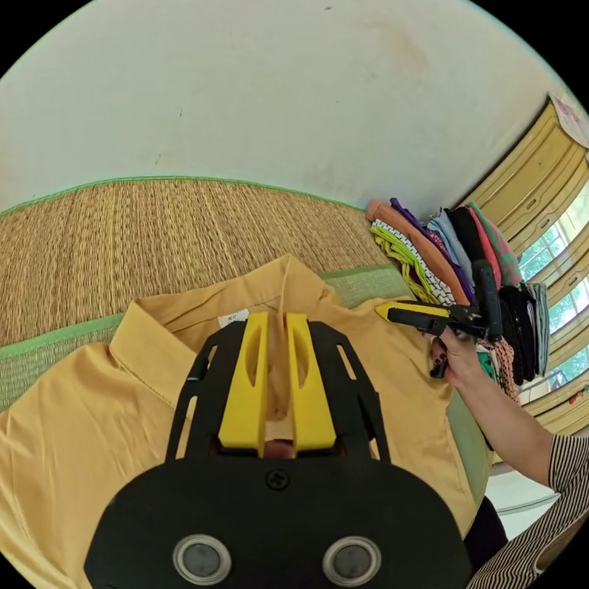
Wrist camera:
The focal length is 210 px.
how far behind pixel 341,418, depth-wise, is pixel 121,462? ~2.6 cm
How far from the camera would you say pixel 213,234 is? ~27.0 cm
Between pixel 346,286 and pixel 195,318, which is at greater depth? pixel 346,286
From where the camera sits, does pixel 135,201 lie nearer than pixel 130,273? no
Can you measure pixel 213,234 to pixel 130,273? ~12.2 cm
